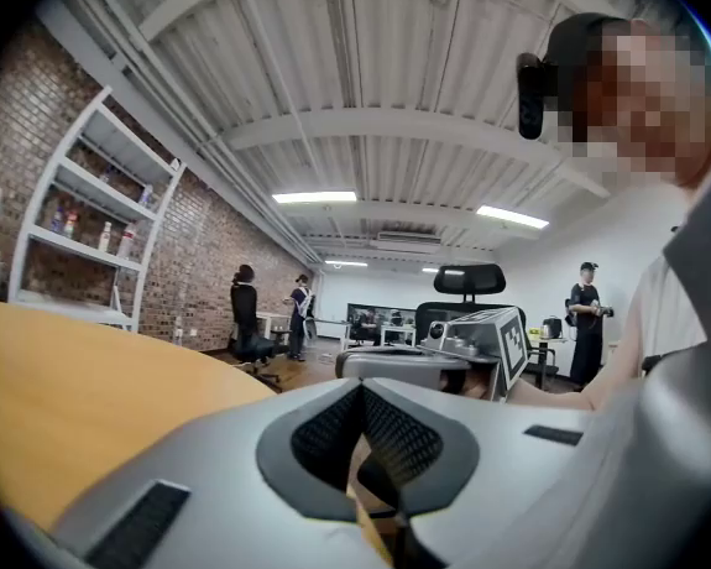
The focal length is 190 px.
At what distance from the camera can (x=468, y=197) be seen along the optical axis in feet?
8.606

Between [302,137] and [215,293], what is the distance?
229.7 centimetres

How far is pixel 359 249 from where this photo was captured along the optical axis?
4.651 metres

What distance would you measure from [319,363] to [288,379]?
0.995m

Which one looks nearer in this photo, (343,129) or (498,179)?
(343,129)

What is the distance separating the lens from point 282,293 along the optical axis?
4.243m

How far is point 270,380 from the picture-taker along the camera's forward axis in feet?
6.118

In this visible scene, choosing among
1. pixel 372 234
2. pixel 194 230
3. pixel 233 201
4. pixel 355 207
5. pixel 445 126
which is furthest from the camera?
pixel 372 234

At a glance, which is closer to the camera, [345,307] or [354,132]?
[354,132]

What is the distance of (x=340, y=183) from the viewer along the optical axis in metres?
2.757

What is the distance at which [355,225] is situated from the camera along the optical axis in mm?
4073

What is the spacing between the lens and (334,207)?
10.251 ft

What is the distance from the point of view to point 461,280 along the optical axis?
0.871 m

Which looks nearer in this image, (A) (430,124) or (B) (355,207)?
(A) (430,124)

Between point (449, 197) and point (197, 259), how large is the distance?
12.466 ft

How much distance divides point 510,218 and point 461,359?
2934 millimetres

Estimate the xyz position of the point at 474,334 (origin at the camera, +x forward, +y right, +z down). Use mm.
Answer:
(166, 118, 50)

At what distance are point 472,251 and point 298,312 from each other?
4.388 m

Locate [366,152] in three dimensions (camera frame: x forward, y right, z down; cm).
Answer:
(210.1, 14.5, -168.1)

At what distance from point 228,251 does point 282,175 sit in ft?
4.761

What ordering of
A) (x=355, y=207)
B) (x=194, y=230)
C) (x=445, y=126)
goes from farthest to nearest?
(x=355, y=207)
(x=194, y=230)
(x=445, y=126)

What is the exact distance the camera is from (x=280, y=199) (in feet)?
7.502

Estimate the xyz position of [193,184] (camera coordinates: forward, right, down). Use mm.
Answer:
(1692, -1972, -1222)
